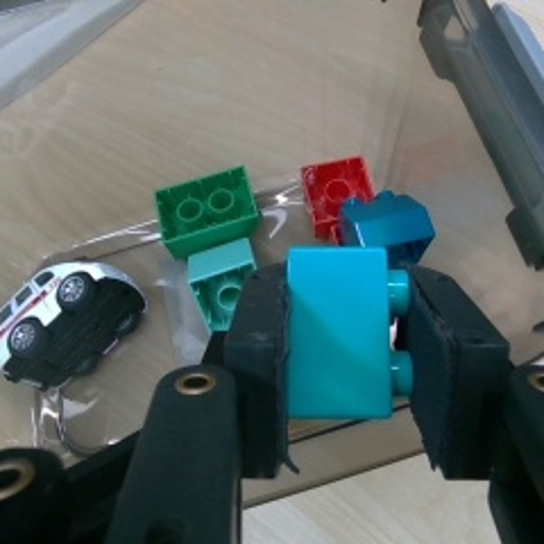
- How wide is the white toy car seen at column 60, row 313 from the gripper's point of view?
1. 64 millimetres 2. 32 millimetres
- 1
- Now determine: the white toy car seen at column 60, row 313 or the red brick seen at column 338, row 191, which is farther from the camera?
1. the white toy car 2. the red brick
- 2
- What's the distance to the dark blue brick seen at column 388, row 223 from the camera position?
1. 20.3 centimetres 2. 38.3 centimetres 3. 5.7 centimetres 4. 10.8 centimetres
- 1
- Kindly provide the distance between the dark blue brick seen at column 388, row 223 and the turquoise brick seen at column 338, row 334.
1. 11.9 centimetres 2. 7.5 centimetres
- 1
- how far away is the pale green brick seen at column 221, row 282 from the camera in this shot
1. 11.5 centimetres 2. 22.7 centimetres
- 2
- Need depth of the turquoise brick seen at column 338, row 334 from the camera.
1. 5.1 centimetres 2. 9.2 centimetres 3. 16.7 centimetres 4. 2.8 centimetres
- 2
